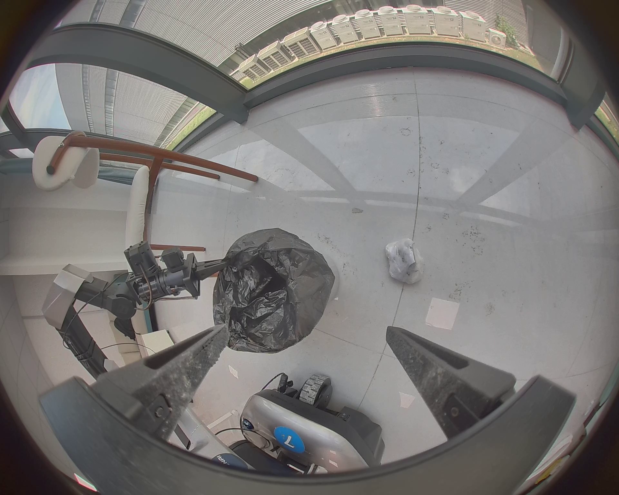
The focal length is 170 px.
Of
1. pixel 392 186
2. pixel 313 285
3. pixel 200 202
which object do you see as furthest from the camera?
pixel 200 202

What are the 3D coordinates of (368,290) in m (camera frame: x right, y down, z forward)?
(0.165, 0.116, 0.443)

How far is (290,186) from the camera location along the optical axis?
575 millimetres

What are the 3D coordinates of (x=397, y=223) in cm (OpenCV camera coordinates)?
(23.0, -6.5, 40.1)

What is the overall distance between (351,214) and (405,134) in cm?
28.4

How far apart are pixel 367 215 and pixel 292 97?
0.620 meters

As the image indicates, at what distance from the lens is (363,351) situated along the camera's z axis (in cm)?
44.5

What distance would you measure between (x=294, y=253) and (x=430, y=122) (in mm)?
515

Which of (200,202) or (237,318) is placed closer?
(237,318)

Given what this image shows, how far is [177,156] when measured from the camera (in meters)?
0.374

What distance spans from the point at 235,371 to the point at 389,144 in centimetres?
129.3

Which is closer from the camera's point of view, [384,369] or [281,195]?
[384,369]

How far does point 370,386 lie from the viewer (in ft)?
1.397

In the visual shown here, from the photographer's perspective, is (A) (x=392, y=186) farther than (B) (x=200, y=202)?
No

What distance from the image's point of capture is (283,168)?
1.939 ft

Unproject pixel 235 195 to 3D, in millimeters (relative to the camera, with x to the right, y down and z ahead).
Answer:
(-355, -256, 748)

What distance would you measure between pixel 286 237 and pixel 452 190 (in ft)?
1.372

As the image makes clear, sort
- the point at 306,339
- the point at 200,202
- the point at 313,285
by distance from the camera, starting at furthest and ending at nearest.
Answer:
the point at 200,202 > the point at 306,339 > the point at 313,285

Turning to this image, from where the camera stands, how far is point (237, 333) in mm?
330

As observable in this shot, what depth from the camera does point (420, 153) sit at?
1.173 feet

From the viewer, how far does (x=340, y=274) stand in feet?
1.591

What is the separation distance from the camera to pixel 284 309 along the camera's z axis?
31.1 centimetres

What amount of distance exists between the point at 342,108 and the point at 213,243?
87.8 centimetres
